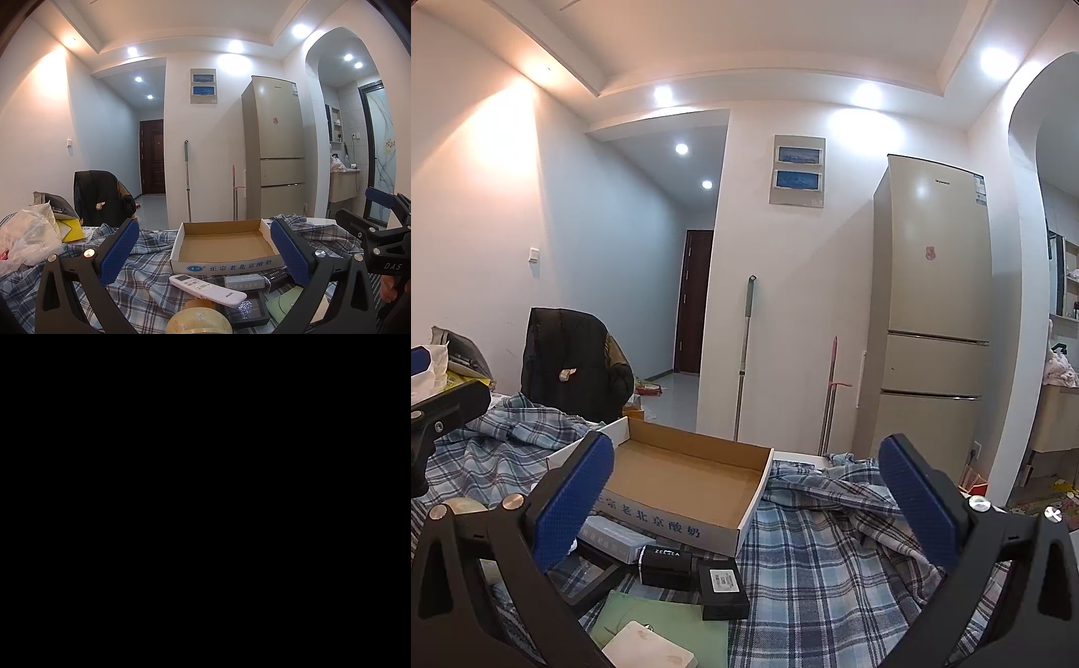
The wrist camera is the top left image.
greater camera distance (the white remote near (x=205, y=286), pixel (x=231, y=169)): pixel (x=231, y=169)
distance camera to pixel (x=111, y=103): 2.49 meters
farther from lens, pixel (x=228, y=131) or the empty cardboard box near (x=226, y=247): pixel (x=228, y=131)
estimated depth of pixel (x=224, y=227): 0.44 meters
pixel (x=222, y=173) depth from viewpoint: 1.81 meters
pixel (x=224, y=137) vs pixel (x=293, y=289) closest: pixel (x=293, y=289)
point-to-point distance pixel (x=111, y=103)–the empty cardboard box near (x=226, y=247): 3.25 meters
